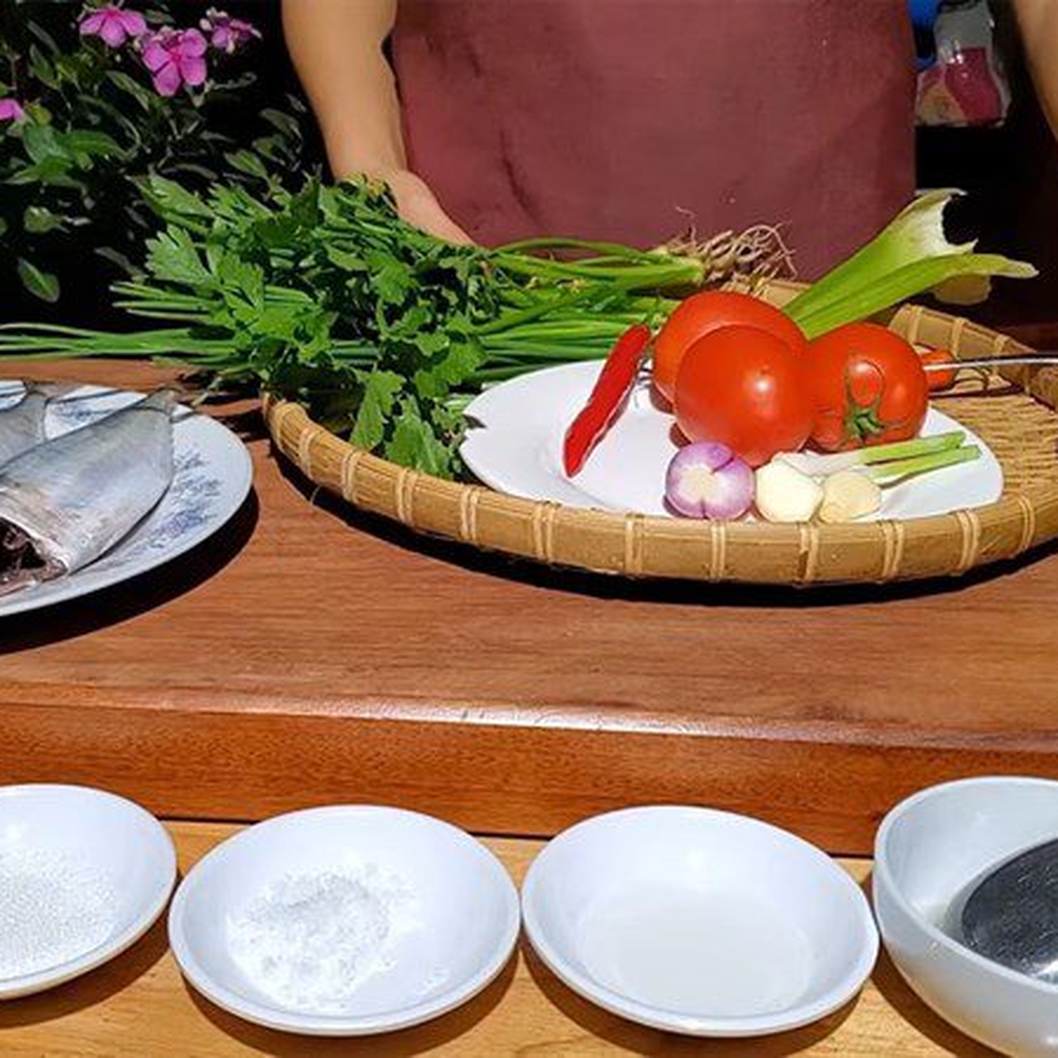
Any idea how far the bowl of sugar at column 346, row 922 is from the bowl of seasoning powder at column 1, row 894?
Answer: approx. 10.5 cm
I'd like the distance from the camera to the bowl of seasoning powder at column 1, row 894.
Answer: approx. 56.3 cm
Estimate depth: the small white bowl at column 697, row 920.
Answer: approx. 54.9 cm
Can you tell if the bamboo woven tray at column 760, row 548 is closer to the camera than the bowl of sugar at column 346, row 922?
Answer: nope
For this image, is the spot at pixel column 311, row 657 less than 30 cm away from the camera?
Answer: nope
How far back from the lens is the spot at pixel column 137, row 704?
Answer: approx. 60.2 cm
